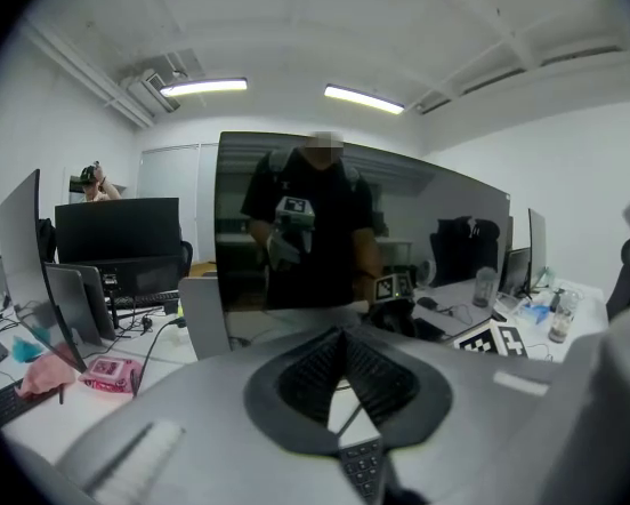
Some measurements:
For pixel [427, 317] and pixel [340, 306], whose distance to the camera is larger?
pixel [427, 317]
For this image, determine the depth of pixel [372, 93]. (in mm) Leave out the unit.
2296
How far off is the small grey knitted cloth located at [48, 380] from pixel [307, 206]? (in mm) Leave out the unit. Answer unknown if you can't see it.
unknown
